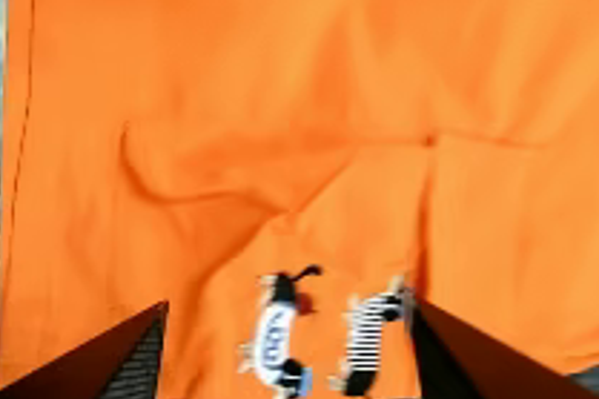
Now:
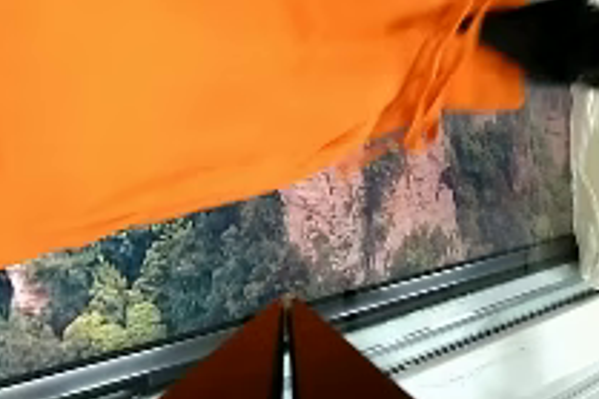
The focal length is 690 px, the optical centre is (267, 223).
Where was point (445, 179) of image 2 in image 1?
out of view
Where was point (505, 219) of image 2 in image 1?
out of view
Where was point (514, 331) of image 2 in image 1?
out of view
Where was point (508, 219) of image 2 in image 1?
out of view
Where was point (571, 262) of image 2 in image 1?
out of view
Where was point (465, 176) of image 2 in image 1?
out of view
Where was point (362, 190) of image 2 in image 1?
out of view
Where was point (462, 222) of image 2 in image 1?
out of view
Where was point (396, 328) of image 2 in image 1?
out of view
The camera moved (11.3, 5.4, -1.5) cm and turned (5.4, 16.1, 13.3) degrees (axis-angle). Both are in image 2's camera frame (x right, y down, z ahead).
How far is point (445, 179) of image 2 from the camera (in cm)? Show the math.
Match in image 1: out of view, so can't triangulate
Estimated depth ≈ 52.0 cm
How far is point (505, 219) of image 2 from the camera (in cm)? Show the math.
Match in image 1: out of view, so can't triangulate
Estimated depth ≈ 57.4 cm
